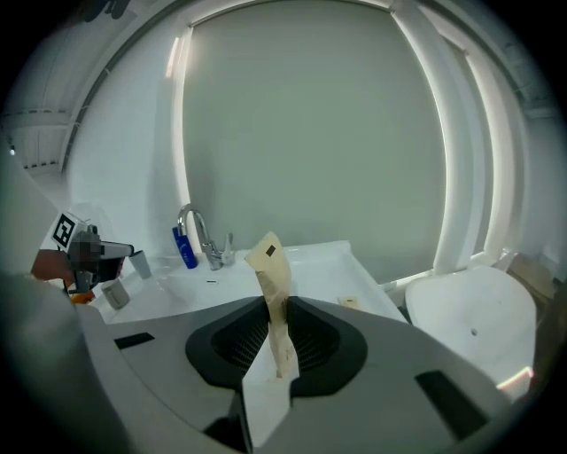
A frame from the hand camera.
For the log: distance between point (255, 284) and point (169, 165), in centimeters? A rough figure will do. 68
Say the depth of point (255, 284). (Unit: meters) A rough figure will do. 0.44
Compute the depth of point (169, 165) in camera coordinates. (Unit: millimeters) 498
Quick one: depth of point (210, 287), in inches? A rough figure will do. 17
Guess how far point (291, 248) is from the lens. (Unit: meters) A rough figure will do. 0.51
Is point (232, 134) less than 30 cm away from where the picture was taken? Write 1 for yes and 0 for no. 0
